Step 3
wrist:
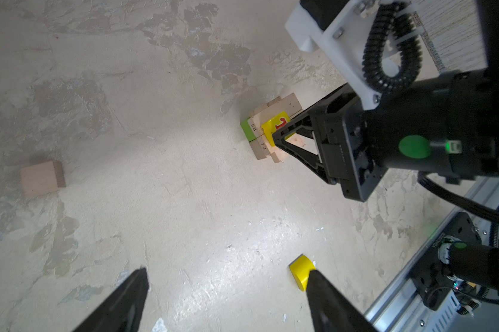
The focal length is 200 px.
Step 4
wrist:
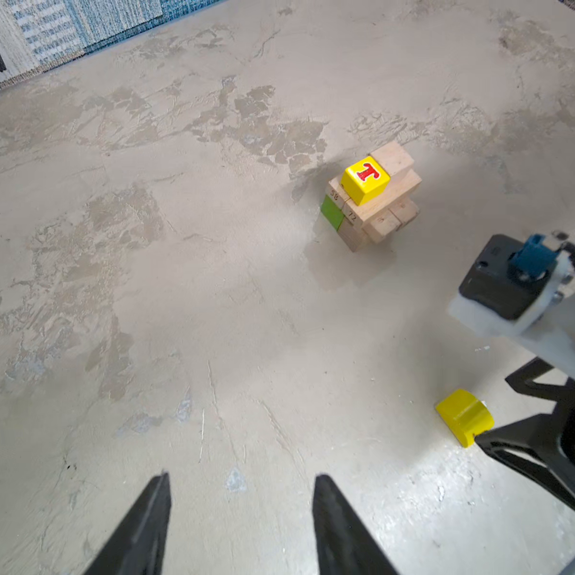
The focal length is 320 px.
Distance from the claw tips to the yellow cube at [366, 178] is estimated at 25.4cm.
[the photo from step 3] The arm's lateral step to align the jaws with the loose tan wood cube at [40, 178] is 19.4cm to the left.
